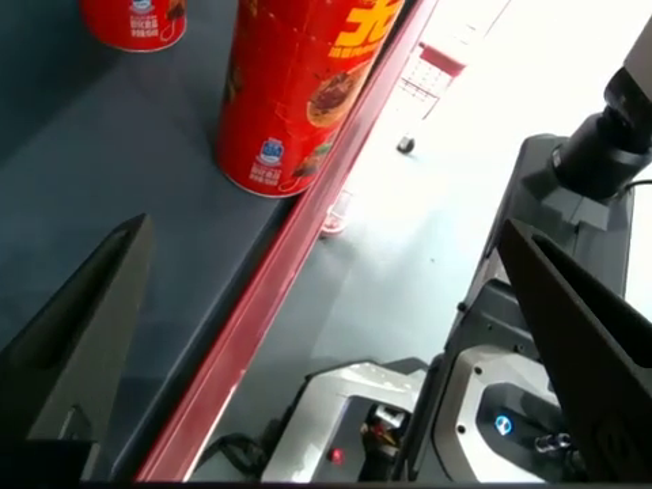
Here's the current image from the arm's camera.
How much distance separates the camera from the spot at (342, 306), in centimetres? The estimated depth of the spot at (342, 306) from the camera is 133 cm.
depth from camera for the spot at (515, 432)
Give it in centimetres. The spot at (515, 432) has a depth from the camera of 42 cm.
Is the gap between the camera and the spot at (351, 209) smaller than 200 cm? Yes.
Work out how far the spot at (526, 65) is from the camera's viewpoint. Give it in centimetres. The spot at (526, 65) is at a depth of 205 cm.
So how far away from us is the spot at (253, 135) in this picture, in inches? The distance from the camera to the spot at (253, 135) is 9 in.
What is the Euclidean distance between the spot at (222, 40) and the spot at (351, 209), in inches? Straight-line distance, the spot at (222, 40) to the spot at (351, 209): 47 in.
